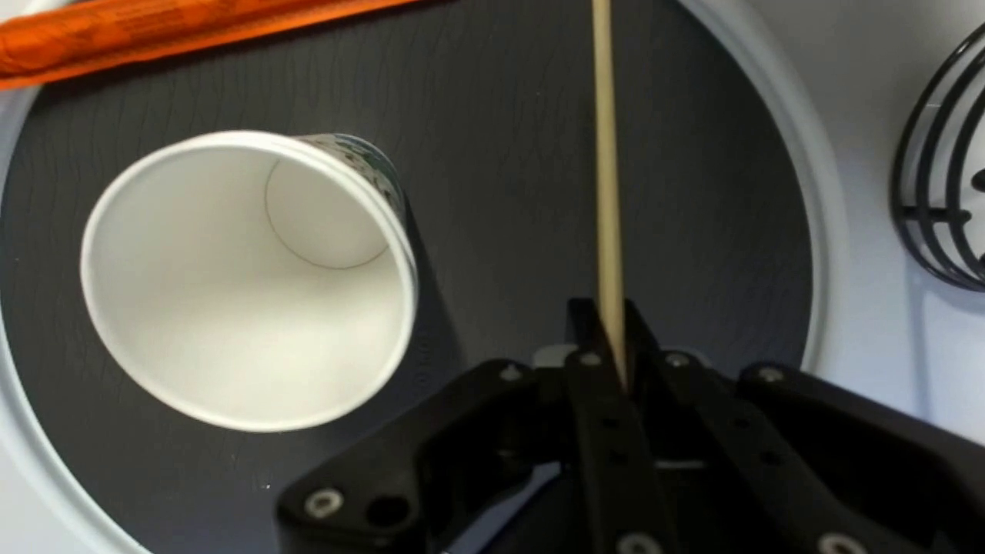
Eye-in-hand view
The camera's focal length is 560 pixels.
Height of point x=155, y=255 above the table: 110 mm
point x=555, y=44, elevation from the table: 15 mm
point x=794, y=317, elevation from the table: 17 mm
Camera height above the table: 280 mm
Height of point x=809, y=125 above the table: 22 mm
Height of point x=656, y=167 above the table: 16 mm
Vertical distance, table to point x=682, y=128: 17 mm
